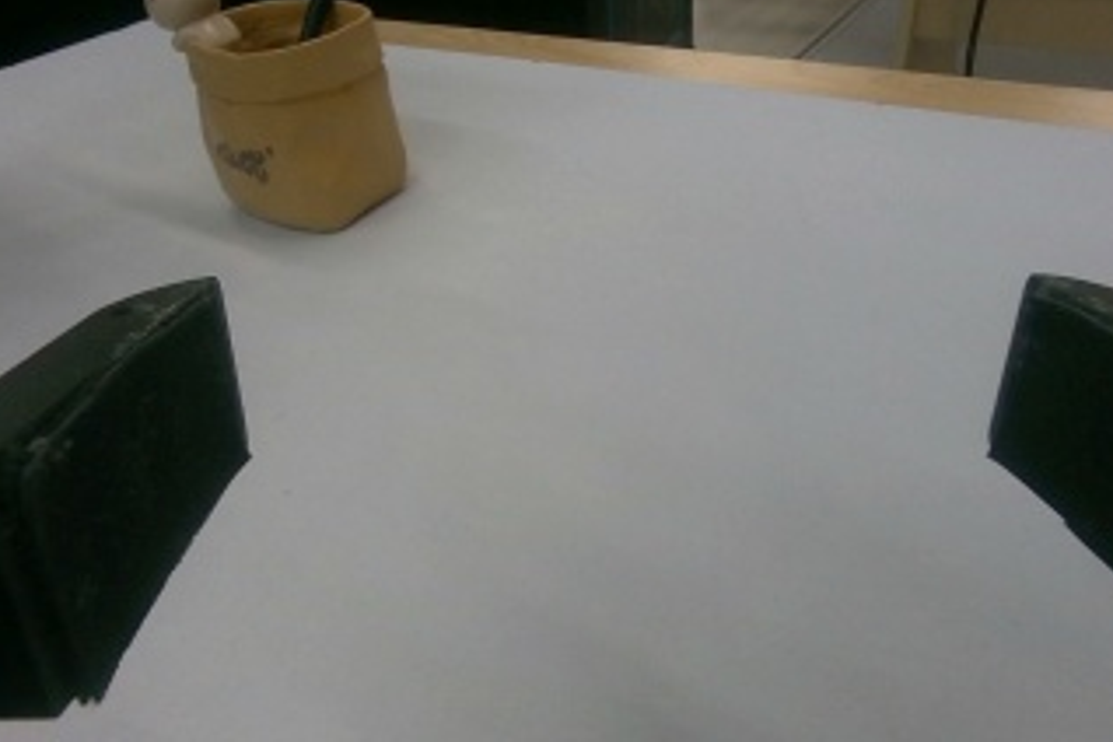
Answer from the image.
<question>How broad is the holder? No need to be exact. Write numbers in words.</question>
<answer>Eight centimetres</answer>
